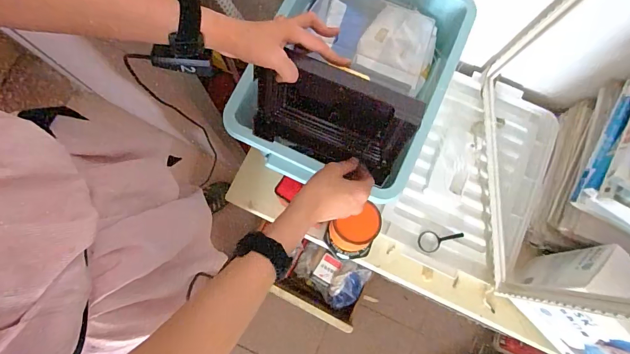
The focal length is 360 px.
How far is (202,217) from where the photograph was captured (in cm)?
64.5

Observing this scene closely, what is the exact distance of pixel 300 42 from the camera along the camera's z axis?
443 mm

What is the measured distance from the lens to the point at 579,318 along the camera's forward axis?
0.597 meters

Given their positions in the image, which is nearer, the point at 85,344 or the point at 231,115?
the point at 85,344

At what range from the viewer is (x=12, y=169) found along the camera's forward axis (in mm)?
290

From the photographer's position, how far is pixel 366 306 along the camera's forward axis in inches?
52.32

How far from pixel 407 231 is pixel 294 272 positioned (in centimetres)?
59.5

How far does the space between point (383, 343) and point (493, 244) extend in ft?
2.440

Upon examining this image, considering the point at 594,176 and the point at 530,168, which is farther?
the point at 530,168

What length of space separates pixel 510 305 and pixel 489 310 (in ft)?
0.131

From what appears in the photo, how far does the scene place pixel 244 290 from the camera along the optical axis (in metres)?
0.343

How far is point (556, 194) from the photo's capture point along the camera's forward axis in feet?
2.319

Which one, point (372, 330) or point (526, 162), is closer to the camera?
point (526, 162)

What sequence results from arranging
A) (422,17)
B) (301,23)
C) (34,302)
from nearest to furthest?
(34,302)
(301,23)
(422,17)

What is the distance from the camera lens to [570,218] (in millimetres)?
615

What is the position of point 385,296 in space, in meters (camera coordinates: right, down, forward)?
(0.259, 0.440, 1.324)

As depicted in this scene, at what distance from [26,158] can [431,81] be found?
578 mm

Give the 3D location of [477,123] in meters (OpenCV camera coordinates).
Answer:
(0.356, -0.117, 0.789)

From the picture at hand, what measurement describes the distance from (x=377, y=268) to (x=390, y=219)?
10.3 centimetres

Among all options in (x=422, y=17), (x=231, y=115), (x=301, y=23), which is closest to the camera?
(x=301, y=23)

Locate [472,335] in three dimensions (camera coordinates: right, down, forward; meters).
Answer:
(0.547, 0.549, 1.248)

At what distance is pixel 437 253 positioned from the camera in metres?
0.725

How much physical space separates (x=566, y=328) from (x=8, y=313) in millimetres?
782
